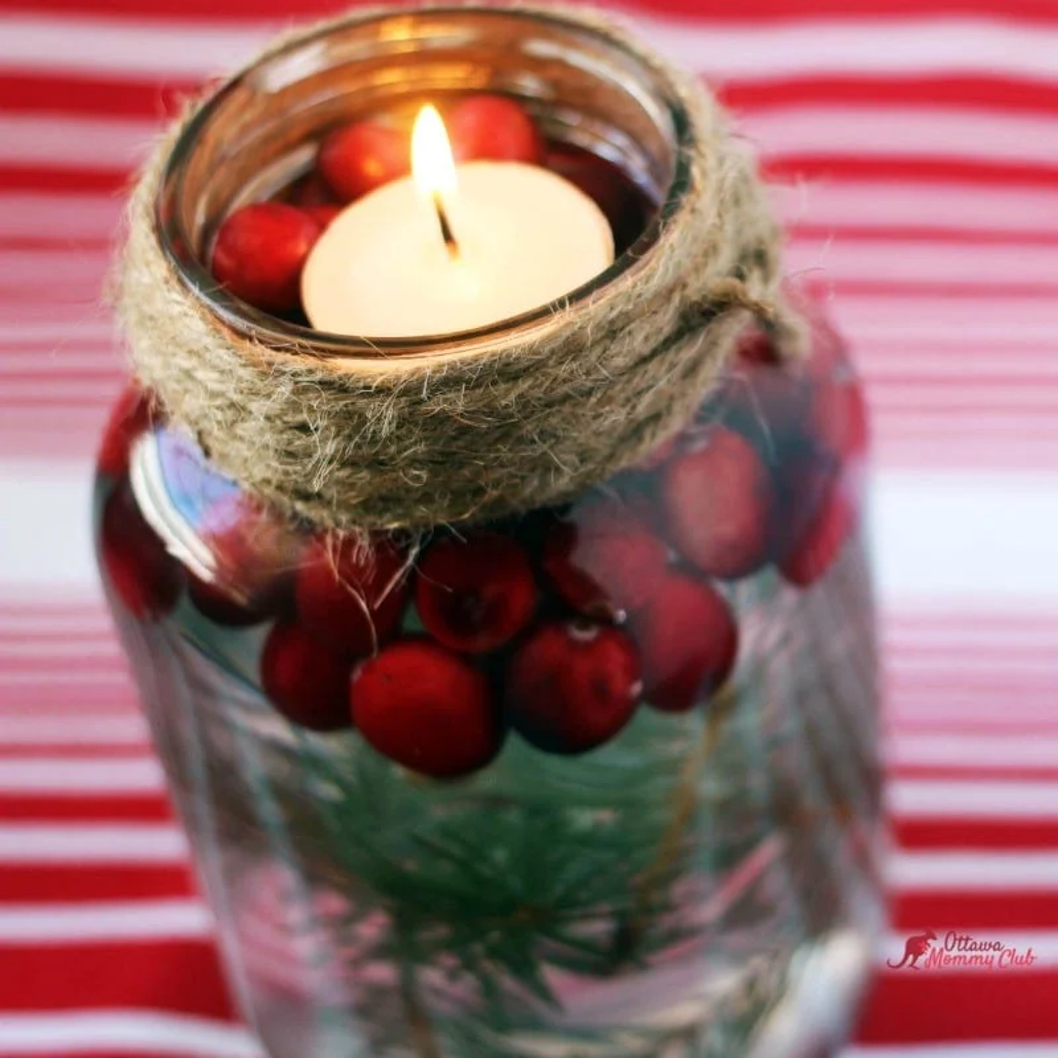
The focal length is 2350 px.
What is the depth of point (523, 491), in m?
0.277
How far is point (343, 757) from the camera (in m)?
0.304
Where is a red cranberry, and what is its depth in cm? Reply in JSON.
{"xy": [720, 505], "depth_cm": 28.9}
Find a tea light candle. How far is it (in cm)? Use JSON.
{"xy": [452, 245], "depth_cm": 28.7}
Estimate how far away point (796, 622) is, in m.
0.313
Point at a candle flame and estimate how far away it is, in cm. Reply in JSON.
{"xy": [433, 156], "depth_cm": 28.4}
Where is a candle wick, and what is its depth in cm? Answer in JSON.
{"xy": [446, 228], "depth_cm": 28.4}
